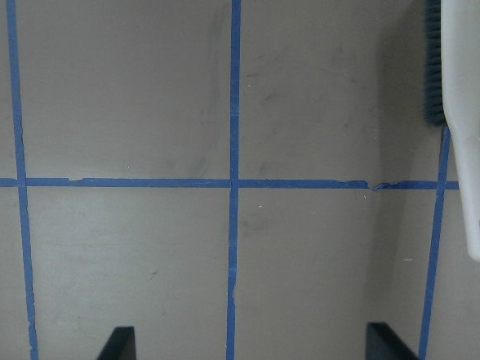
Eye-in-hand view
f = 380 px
camera depth of the white brush handle @ (x=460, y=14): 14.0 inches
wrist-cam TCP alignment to the white brush handle @ (x=460, y=14): right 8.5 inches; up 8.4 inches
